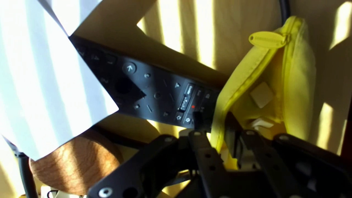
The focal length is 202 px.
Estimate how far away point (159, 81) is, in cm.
15.5
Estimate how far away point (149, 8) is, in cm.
15.8
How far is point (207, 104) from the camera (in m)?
0.171
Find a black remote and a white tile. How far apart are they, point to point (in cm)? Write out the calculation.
Black remote: at (156, 91), depth ≈ 15.8 cm
White tile: at (262, 94), depth ≈ 17.2 cm
Gap across the image ≈ 8.8 cm
Depth gap = 17.2 − 15.8 = 1.4 cm
Straight-line distance = √(gap across the image² + depth gap²) = √(8.8² + 1.4²) = 8.9 cm
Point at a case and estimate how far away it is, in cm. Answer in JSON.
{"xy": [301, 82], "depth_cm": 15.6}
